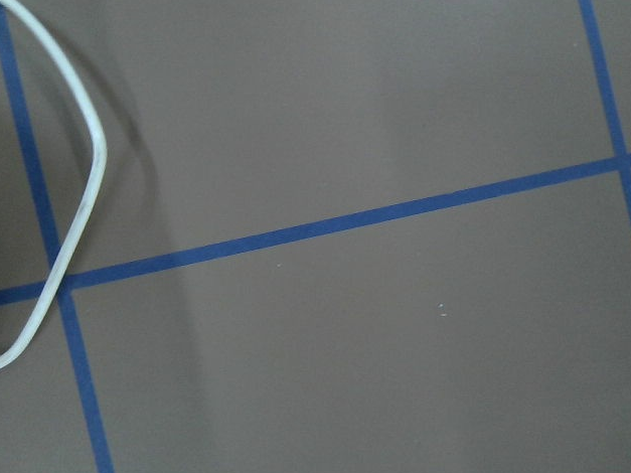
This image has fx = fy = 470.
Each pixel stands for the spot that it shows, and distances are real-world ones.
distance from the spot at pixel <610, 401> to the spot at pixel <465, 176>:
19.4 centimetres
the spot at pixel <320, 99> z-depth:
31.9 centimetres
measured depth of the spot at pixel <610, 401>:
33.5 centimetres
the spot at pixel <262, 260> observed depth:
31.5 centimetres
